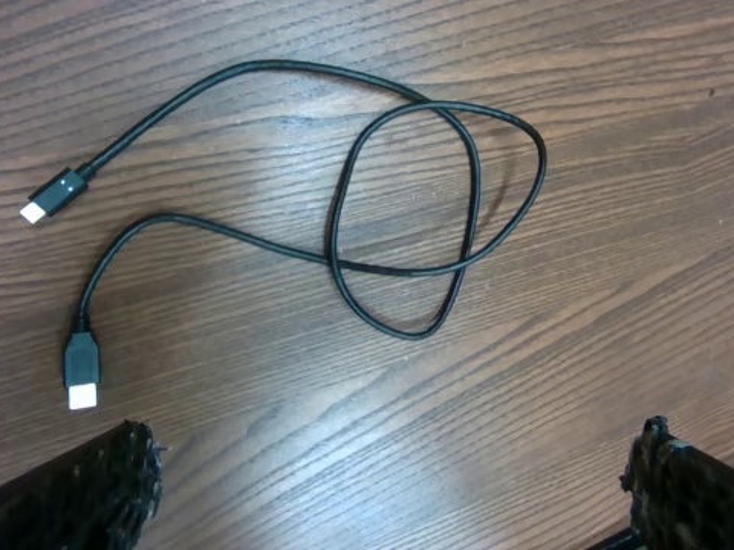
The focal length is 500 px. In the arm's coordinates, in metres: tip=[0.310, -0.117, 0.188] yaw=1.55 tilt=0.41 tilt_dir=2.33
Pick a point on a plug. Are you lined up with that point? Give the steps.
Plug: pixel (83, 375)
Going straight down, the gripper lands at: (292, 277)
Gap right in the image ≈ -0.106 m
Gap up in the image ≈ -0.045 m
Image right, in the arm's axes = (cos(yaw), sin(yaw)) = (cos(1.55), sin(1.55)) = (0.021, 1.000)
Image up, in the arm's axes = (-sin(yaw), cos(yaw)) = (-1.000, 0.021)
Move = gap right * image right + gap up * image up = -0.106 * (0.021, 1.000) + (-0.045) * (-1.000, 0.021) = (0.043, -0.107) m
Target = tip + move = (0.310, -0.117) + (0.043, -0.107) = (0.353, -0.224) m
Length of the move = sqrt(0.043^2 + (-0.107)^2) = 0.115 m
Lined up (within 0.02 m)? 0.115 >= 0.02, so no
